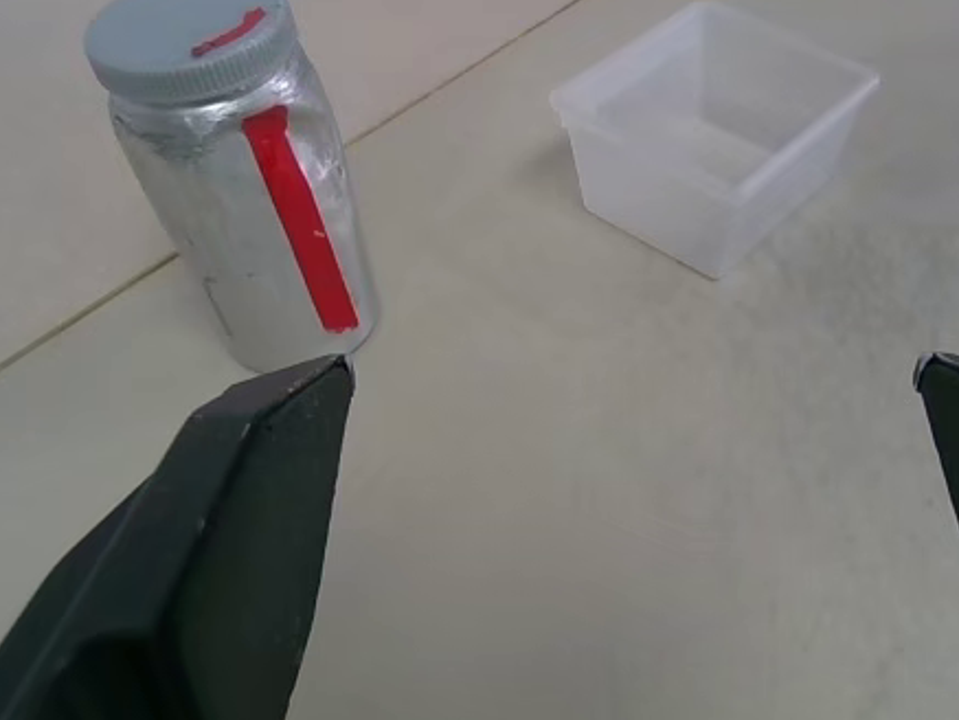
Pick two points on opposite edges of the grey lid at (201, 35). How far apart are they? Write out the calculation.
Physical size ≈ 4.7 cm
Opposite edges: (89, 58), (291, 17)
Size in pixels = √((291 − 89)² + (58 − 17)²) = 206 px
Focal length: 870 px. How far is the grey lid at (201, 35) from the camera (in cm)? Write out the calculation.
Depth = focal length × physical size / size in pixels = 870 × 4.7 / 206 = 19.8 cm
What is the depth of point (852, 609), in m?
0.21
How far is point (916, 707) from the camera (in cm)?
19.5
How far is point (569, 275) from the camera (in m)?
0.29
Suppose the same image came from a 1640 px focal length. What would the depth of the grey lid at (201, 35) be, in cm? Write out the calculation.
Depth = focal length × physical size / size in pixels = 1640 × 4.7 / 206 = 37.4 cm
